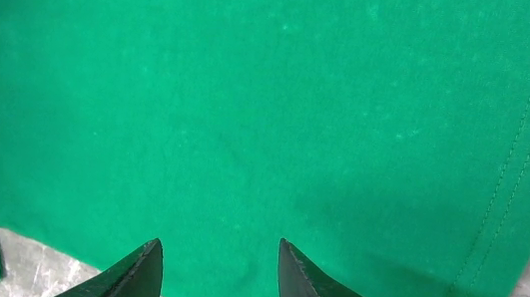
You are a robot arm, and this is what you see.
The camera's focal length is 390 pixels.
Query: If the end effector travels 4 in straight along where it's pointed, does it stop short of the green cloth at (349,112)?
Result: no
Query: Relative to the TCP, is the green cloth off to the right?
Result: yes
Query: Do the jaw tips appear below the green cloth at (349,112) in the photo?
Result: yes
